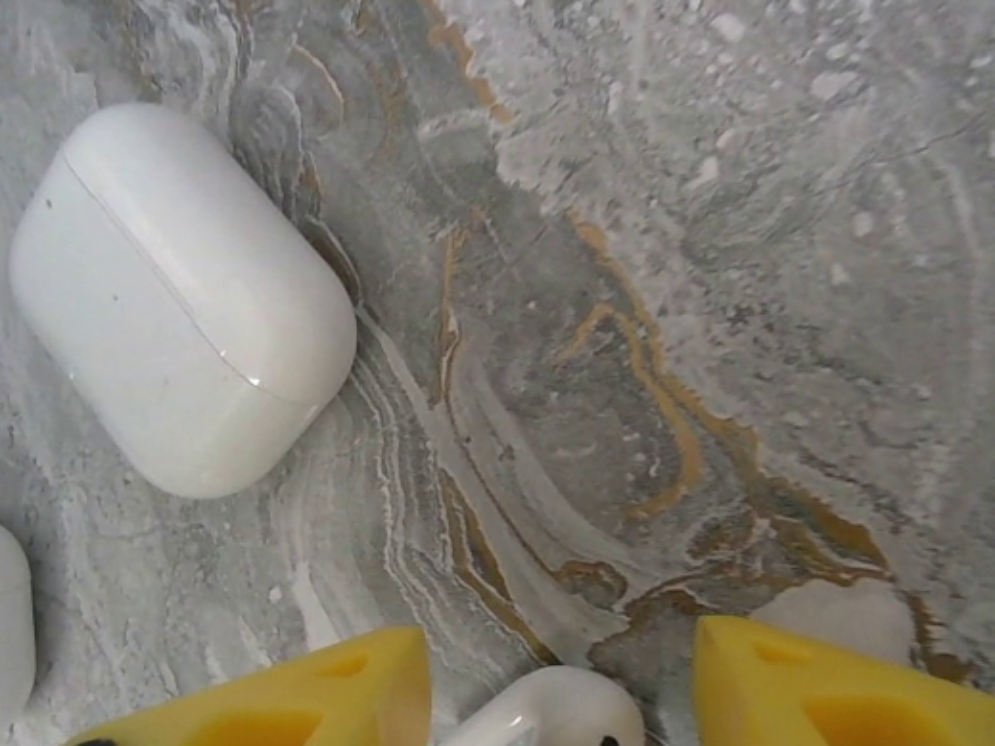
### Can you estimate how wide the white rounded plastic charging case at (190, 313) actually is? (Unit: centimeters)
5.7 centimetres.

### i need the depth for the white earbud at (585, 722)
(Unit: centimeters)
10.1 centimetres.

